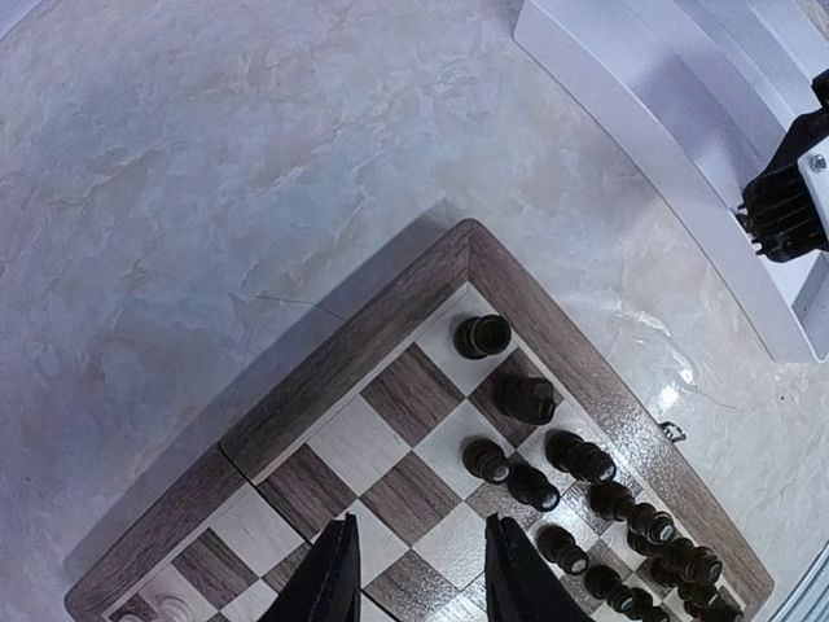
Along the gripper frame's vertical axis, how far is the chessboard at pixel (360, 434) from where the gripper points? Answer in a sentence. The gripper's vertical error to the chessboard at pixel (360, 434), expressed in its own frame, is 1.3 inches down.
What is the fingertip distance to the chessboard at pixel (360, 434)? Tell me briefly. 3.3 inches from the fingertips.
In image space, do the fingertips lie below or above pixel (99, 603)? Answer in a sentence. The fingertips appear above pixel (99, 603) in the photo.
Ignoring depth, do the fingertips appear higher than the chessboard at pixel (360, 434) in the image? No.
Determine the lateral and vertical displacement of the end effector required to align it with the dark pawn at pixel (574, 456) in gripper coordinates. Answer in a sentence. The in-plane displacement from the gripper axis to the dark pawn at pixel (574, 456) amounts to 2.2 inches right and 1.1 inches down.
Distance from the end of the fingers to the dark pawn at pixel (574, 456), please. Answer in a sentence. The dark pawn at pixel (574, 456) is 3.2 inches away.
